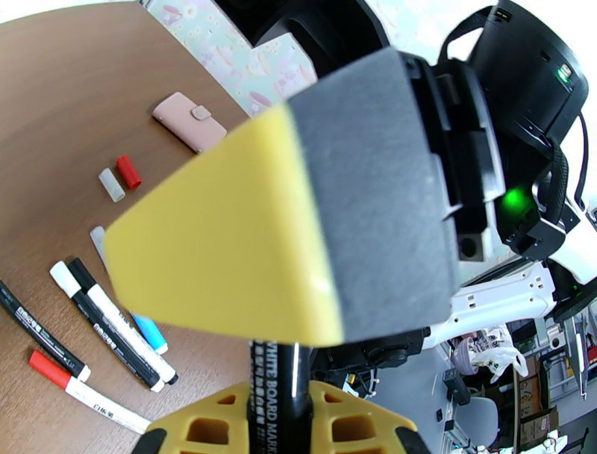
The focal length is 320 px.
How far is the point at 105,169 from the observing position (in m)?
0.304

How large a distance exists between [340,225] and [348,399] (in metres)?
0.056

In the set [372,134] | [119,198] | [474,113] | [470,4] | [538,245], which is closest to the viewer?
[372,134]

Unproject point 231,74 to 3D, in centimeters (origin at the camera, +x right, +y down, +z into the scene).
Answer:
(-10.9, -34.2, 59.3)

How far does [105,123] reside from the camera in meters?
0.325

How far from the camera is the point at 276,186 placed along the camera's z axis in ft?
0.125

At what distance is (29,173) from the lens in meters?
0.232

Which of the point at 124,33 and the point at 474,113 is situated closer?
the point at 474,113

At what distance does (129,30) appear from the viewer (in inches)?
16.66

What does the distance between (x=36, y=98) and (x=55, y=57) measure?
0.094m

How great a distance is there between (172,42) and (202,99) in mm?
169

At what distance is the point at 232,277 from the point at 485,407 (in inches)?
49.99

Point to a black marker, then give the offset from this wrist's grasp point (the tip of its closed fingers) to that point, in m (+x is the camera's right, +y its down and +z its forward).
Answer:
(280, 389), offset (-0.003, -0.012, -0.021)

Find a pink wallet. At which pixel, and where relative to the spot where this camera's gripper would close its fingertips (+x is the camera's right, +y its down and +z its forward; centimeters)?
[190, 120], offset (-13.4, -21.3, 32.3)

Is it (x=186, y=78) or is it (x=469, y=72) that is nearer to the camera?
(x=469, y=72)

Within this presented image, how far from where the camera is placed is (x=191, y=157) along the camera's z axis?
1.332 ft

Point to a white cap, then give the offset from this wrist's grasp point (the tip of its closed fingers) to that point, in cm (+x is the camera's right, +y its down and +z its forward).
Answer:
(112, 184), offset (-18.3, -10.3, 20.3)

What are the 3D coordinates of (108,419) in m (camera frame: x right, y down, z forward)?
(-0.149, 0.155, 0.200)

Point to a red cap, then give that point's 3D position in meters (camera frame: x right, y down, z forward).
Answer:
[128,172], at (-0.170, -0.071, 0.311)

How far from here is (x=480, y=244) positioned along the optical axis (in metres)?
0.077

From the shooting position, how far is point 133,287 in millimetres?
47
